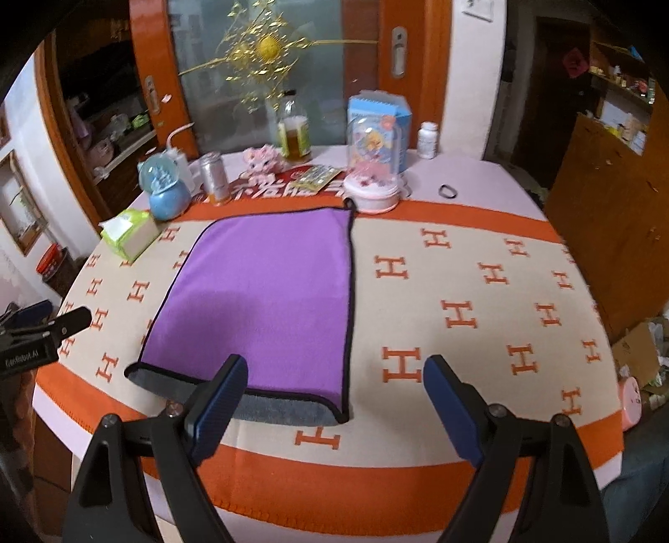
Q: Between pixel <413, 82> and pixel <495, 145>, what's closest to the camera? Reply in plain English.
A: The closer one is pixel <413, 82>.
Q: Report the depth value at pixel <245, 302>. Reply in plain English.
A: The camera is 33.4 cm from pixel <245, 302>.
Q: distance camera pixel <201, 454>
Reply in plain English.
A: 6.6 cm or so.
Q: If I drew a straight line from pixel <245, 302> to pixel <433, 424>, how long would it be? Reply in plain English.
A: They're about 28.1 cm apart.
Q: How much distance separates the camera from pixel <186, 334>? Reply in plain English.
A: It's 30.4 cm away.
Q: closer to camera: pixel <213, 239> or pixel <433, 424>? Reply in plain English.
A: Pixel <433, 424> is in front.
